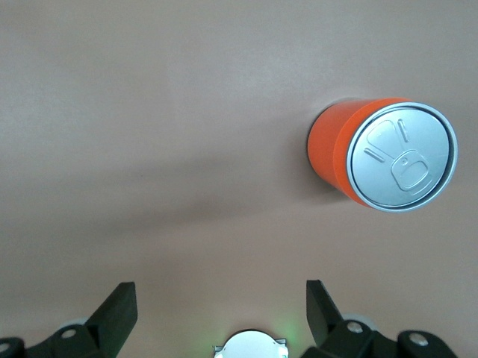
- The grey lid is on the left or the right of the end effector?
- For the grey lid, it's right.
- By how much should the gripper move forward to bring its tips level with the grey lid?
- 26.8cm in the pointing direction.
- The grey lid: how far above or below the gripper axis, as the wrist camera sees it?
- Looks like 6.4cm up.
